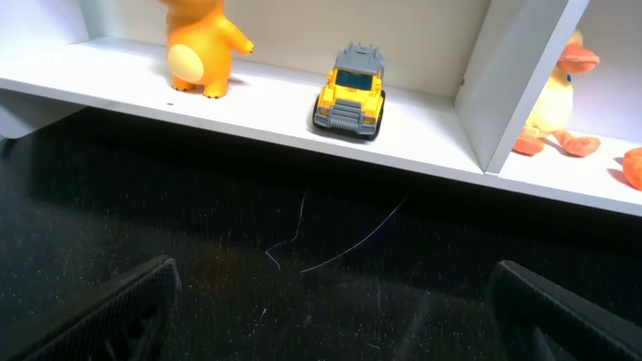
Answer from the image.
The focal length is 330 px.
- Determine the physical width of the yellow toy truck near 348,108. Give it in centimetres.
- 5 centimetres
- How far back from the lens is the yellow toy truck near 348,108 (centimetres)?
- 28 centimetres
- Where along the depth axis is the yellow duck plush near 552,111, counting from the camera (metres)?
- 0.33 metres
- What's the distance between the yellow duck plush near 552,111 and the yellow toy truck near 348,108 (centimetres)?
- 22 centimetres
